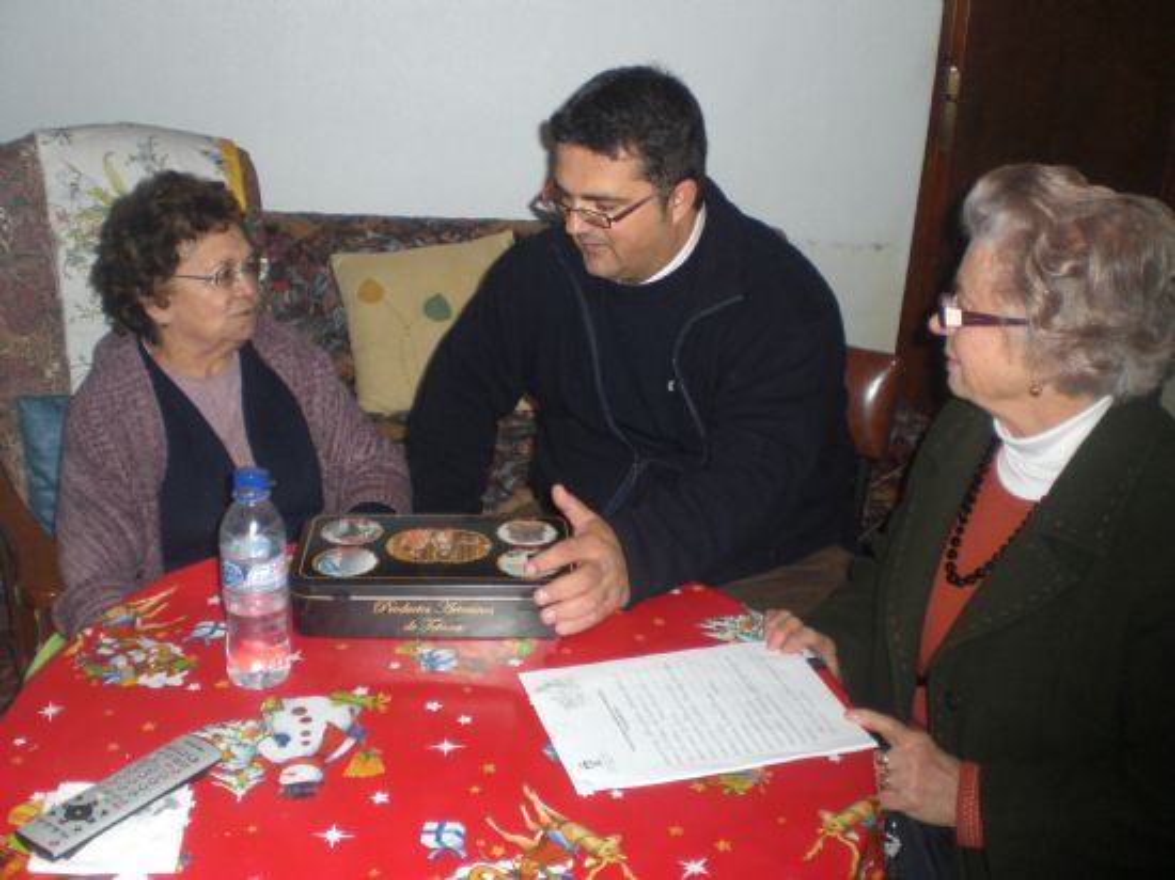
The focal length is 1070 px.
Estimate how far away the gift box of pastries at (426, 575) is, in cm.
134.6
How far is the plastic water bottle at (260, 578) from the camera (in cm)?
128.4
